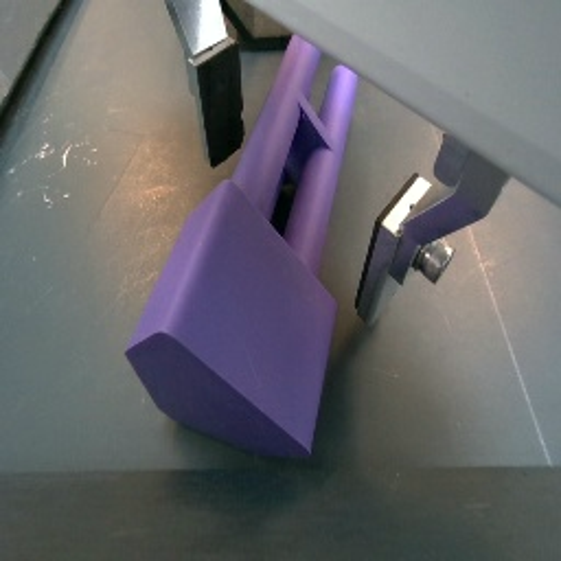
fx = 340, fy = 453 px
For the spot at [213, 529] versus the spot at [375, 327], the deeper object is the spot at [375, 327].
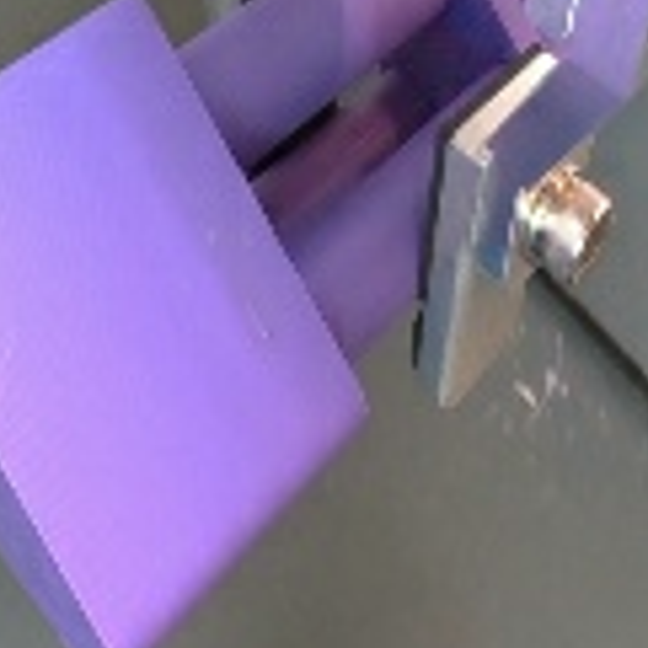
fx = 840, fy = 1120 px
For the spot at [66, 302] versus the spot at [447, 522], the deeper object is the spot at [447, 522].
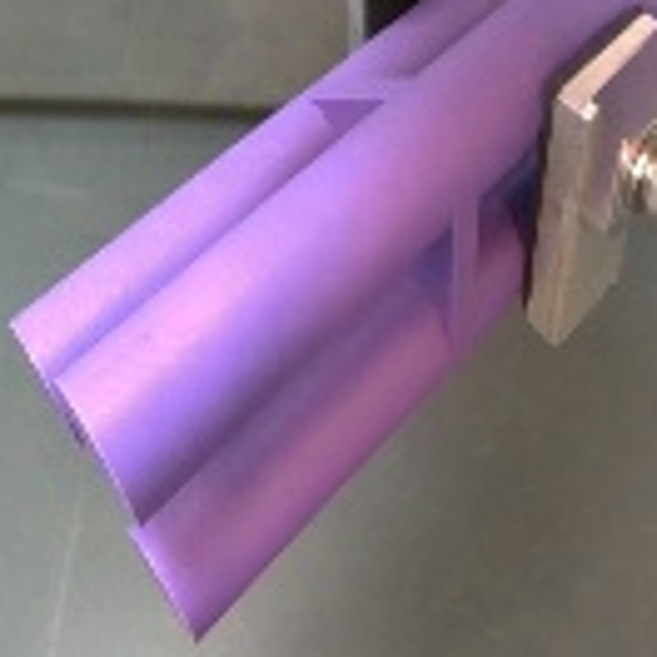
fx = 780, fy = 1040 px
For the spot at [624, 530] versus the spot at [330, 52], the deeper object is the spot at [330, 52].
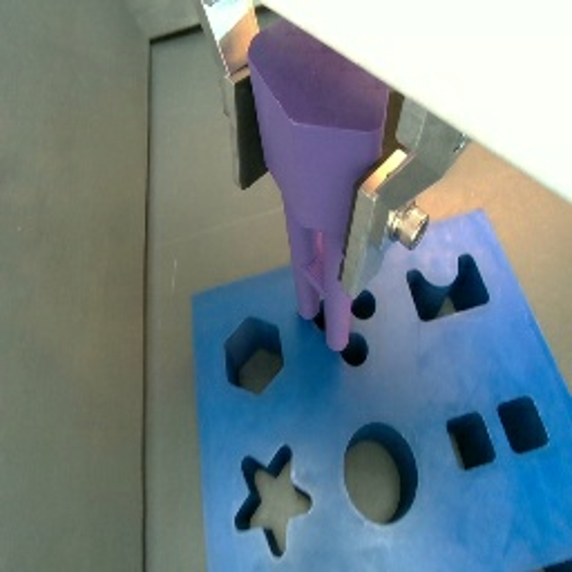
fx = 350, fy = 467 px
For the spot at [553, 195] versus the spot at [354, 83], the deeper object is the spot at [553, 195].
